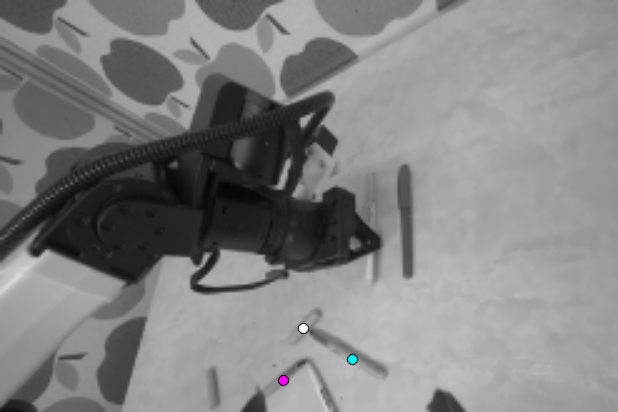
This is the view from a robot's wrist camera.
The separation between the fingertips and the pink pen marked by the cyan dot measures twenty-six centimetres.
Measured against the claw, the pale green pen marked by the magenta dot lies left.
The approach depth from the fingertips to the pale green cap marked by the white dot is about twenty-five centimetres.
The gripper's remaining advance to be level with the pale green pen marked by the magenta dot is twenty-one centimetres.
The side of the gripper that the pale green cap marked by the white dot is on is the left.
